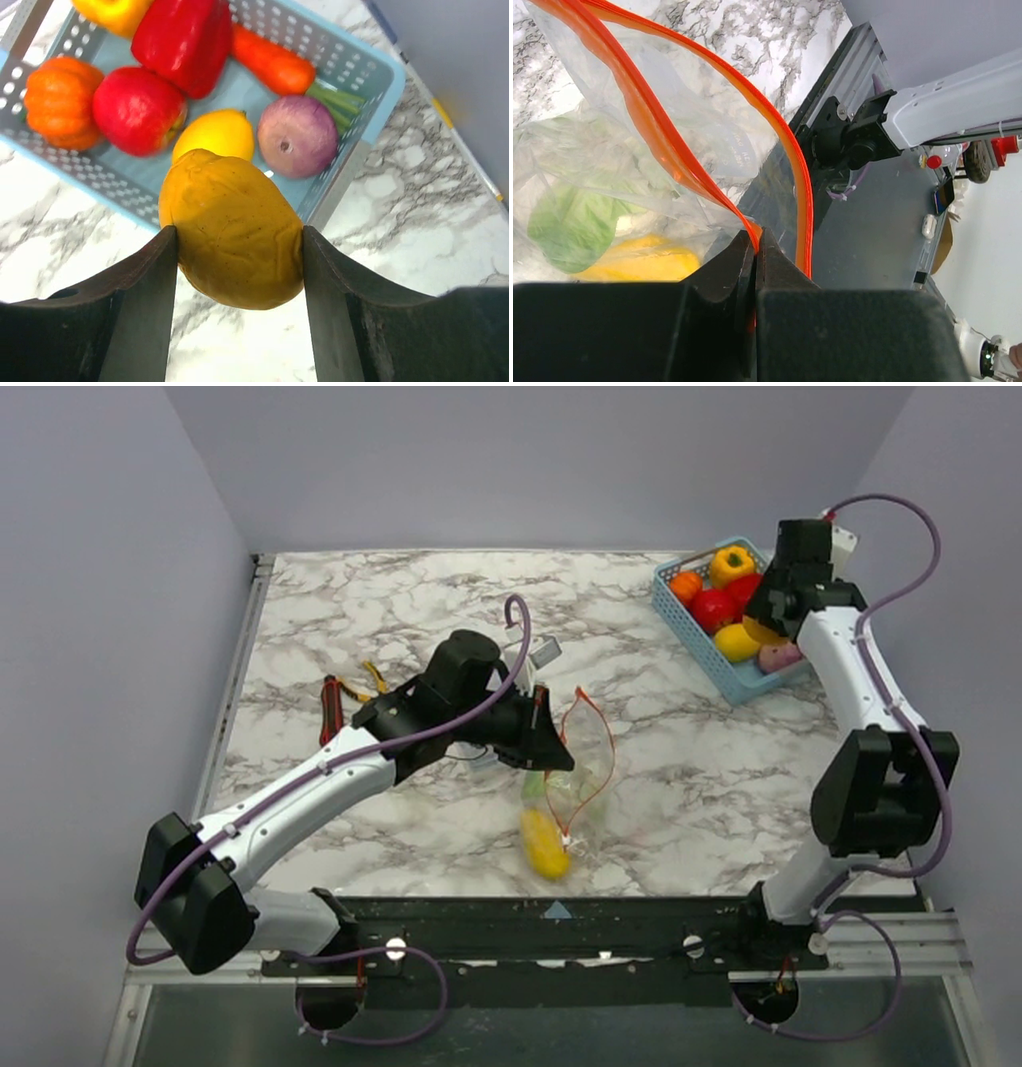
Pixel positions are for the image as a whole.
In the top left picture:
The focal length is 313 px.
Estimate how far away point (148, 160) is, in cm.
32.7
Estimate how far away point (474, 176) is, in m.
0.318
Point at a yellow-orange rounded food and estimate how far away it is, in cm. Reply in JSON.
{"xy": [234, 227], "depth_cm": 13.2}
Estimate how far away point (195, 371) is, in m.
0.334
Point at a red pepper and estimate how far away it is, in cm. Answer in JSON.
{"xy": [182, 36], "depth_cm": 25.1}
